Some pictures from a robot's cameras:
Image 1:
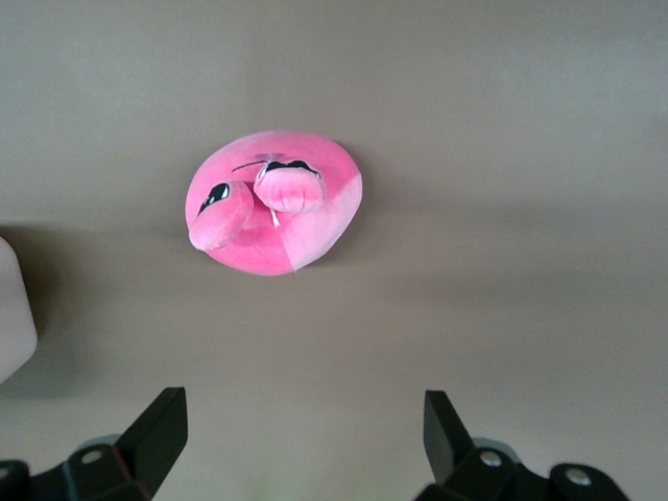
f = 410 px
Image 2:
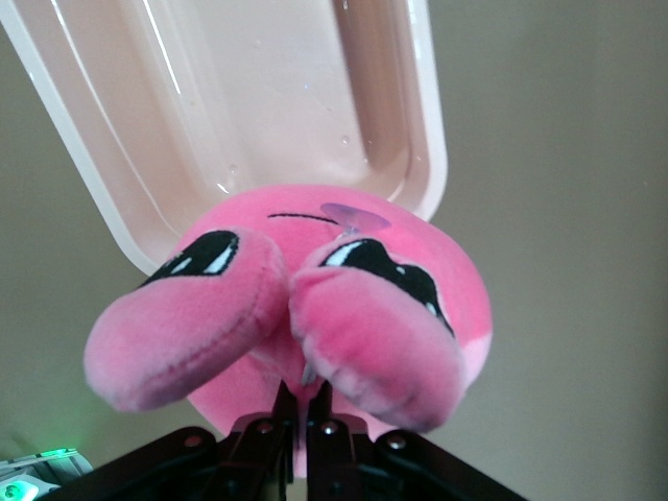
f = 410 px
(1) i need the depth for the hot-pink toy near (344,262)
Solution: roughly 15cm
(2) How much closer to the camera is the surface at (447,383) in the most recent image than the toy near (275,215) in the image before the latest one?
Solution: 22cm
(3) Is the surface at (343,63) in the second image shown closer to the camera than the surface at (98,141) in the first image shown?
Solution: yes
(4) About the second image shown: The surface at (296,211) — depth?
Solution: roughly 19cm
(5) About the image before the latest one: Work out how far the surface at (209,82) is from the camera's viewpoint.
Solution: roughly 45cm
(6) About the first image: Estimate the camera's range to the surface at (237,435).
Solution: roughly 60cm
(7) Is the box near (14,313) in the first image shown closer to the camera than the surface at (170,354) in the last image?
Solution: no
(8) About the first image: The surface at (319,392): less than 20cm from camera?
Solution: no
